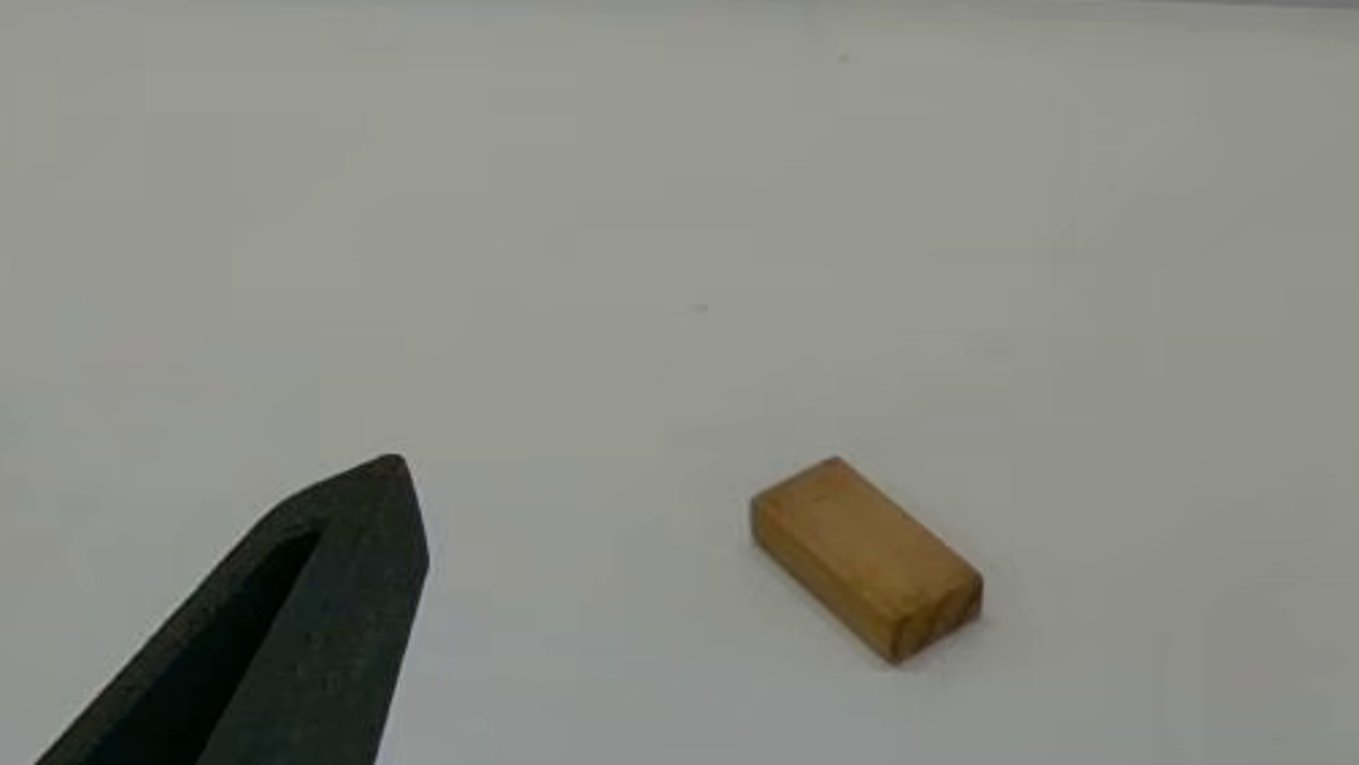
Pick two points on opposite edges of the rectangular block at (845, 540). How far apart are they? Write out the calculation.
Actual size ≈ 5.9 cm
Edges: (782, 482), (949, 636)
Size in the image = sqrt((949 - 782)^2 + (636 - 482)^2) = 227 px
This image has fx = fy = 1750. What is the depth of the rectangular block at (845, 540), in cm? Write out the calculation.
Distance = focal length * actual size / size in the image = 1750 * 5.9 / 227 = 45.5 cm
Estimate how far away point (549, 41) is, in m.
0.685
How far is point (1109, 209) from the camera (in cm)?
59.3
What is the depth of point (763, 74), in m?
0.667
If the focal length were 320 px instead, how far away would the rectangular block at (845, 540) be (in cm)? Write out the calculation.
Distance = focal length * actual size / size in the image = 320 * 5.9 / 227 = 8.3 cm
